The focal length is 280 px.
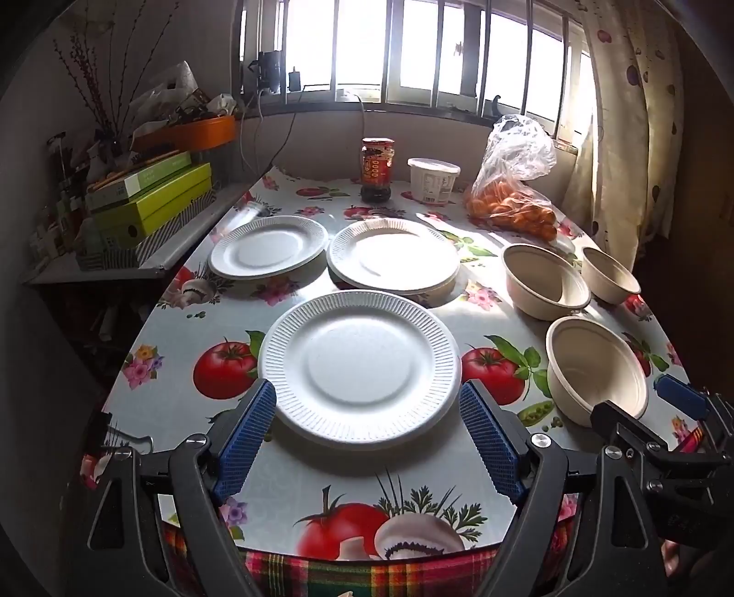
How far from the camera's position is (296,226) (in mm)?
429

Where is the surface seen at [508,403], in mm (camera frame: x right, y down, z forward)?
(126, 84, 214)

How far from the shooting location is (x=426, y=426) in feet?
0.617

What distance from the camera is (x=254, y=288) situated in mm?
326

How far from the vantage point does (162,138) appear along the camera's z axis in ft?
1.527

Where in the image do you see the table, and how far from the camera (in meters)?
[161, 331], 0.260 meters

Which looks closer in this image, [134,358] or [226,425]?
[226,425]

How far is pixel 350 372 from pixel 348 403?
3.1cm

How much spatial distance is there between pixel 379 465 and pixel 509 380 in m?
0.145

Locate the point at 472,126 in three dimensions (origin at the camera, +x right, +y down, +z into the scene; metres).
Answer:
(0.306, -0.518, 0.638)

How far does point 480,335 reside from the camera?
0.914 ft

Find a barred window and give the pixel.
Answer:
(413, 51)

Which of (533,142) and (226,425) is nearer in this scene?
(226,425)

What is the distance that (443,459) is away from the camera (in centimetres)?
17.9

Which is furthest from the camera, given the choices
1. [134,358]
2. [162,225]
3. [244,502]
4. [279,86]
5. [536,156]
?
[279,86]

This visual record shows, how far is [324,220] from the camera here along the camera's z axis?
0.479 m

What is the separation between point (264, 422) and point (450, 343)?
192 mm

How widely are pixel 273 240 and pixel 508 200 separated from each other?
46.5 cm

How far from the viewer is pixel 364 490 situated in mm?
162
